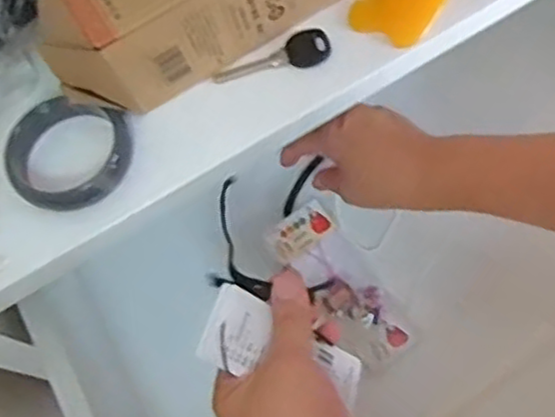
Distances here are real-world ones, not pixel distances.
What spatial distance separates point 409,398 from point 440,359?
0.037 meters

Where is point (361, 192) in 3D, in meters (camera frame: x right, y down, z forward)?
(0.059, -0.011, 0.483)

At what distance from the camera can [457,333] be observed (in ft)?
1.744

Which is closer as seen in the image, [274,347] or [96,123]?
[274,347]

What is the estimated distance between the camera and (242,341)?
393 mm

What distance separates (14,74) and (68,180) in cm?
7.4

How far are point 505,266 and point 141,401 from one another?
0.292 m

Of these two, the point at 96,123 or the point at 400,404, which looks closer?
the point at 96,123

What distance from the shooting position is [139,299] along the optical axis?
0.564 meters

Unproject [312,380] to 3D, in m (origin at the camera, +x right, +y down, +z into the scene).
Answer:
(0.020, 0.088, 0.372)

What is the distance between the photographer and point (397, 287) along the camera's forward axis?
544mm

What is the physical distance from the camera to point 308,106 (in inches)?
17.39

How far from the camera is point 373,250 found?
554mm

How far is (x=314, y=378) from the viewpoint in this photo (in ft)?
1.222

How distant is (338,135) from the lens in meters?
0.474

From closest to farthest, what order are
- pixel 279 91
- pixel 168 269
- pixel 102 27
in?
pixel 102 27
pixel 279 91
pixel 168 269

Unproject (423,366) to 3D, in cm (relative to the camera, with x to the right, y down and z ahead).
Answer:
(11.0, 11.8, 52.6)

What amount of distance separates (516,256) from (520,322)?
0.051 m

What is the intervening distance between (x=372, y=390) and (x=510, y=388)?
103mm

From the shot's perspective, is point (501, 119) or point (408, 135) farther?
point (501, 119)

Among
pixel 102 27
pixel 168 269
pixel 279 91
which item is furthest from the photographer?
pixel 168 269

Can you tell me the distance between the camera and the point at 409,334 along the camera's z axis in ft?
1.751

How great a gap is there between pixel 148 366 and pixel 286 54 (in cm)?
26.5
